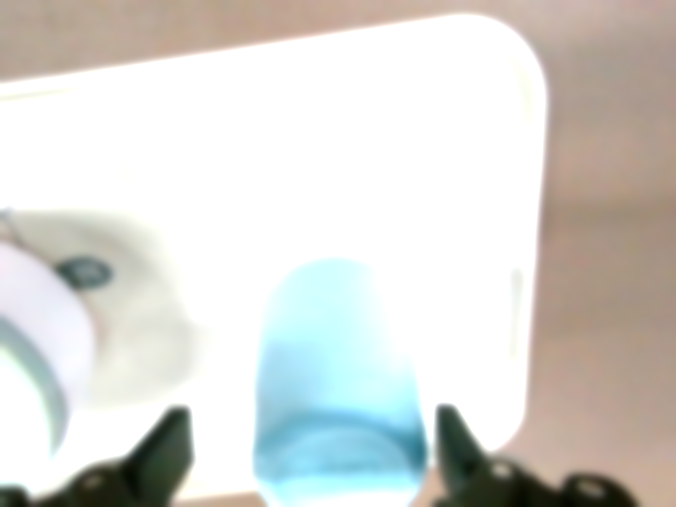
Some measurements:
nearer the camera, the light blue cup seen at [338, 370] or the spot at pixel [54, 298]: light blue cup seen at [338, 370]
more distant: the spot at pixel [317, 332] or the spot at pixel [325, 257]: spot at pixel [325, 257]
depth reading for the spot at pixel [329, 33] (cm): 14.8
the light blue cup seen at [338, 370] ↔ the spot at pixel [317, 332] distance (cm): 2.0
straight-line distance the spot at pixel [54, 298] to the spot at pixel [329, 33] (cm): 14.9
